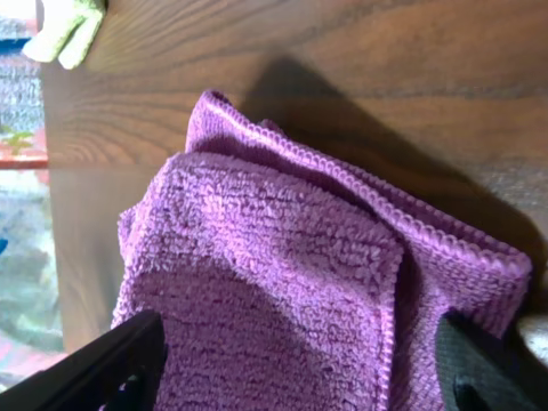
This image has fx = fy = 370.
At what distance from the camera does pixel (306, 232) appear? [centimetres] 11.2 centimeters
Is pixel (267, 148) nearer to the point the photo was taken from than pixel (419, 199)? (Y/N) N
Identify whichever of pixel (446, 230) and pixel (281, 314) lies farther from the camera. pixel (281, 314)
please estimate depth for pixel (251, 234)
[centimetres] 12.0 centimeters
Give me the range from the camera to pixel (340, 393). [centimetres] 11.2 centimeters
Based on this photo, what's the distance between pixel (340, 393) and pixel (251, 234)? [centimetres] 5.6 centimeters
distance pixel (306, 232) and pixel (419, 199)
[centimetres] 3.4 centimeters
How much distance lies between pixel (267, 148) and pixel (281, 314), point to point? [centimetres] 5.5 centimeters
